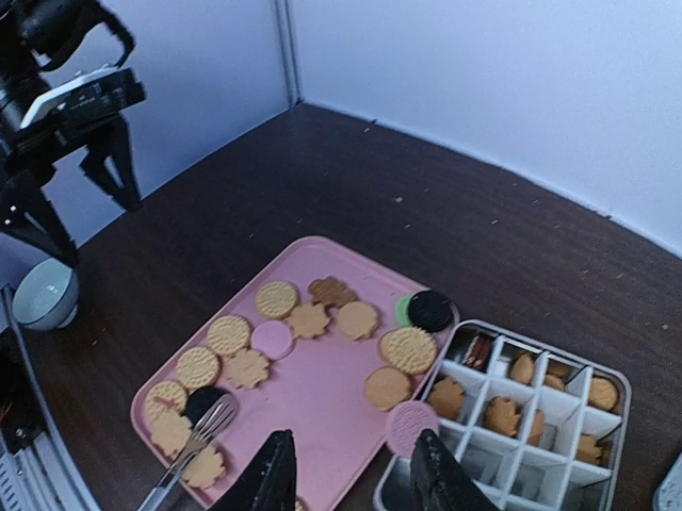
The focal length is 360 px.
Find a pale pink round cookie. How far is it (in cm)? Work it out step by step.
Location: (271, 338)
Edge pixels: (264, 352), (284, 323)
Size in the image = sqrt((284 - 264)^2 + (352 - 323)^2) = 35 px
Physical size: about 3.6 cm
Depth = focal length * physical size / size in the image = 360 * 3.6 / 35 = 37.0 cm
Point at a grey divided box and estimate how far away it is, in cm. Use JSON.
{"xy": [522, 476], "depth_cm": 23.9}
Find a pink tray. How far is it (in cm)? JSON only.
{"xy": [311, 396], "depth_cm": 31.8}
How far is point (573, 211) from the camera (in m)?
0.475
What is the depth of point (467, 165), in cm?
55.9
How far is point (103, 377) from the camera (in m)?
0.332
